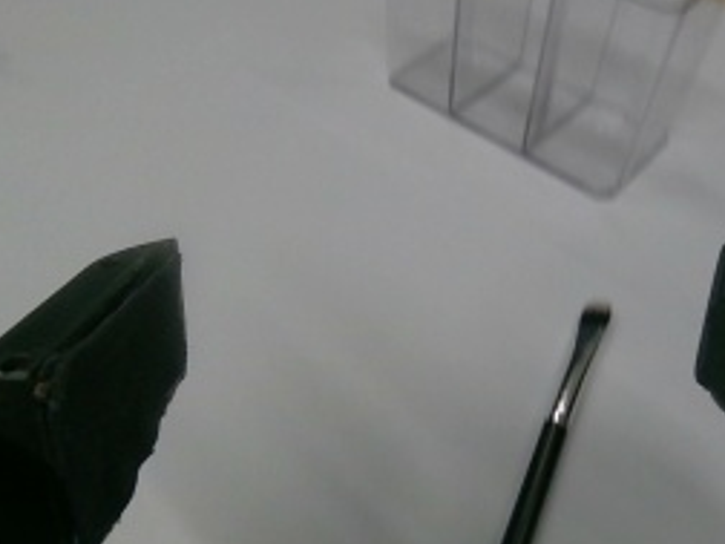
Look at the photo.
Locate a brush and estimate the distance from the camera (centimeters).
(548,456), 19.1 cm
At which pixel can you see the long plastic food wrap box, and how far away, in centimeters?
No long plastic food wrap box in view.
